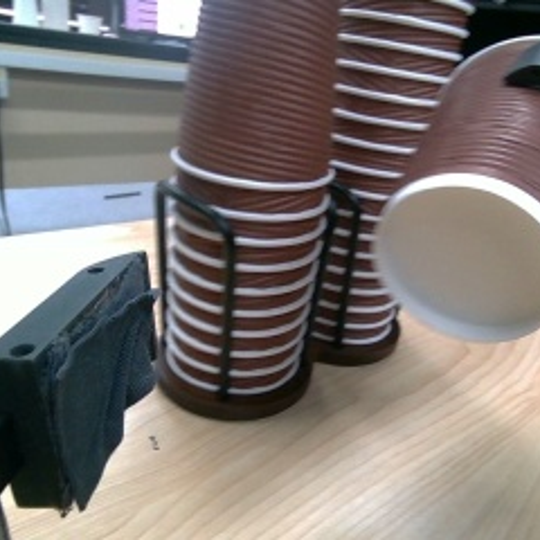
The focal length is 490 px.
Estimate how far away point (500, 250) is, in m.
0.152
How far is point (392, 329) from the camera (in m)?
0.389
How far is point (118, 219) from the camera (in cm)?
225.1
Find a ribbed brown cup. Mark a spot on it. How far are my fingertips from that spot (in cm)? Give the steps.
Where the fingertips would meet: at (352, 302), depth ~ 11.4 cm
Ribbed brown cup: at (262, 73), depth ~ 22.1 cm
Ahead = object depth - fingertip depth = 22.1 - 11.4 = 10.7 cm
Right of the fingertips ~ -3.1 cm
Down from the fingertips ~ -9.7 cm
Straight-line distance = sqrt(ahead**2 + right**2 + down**2) = sqrt(10.7**2 + (-3.1)**2 + (-9.7)**2) = 14.8 cm
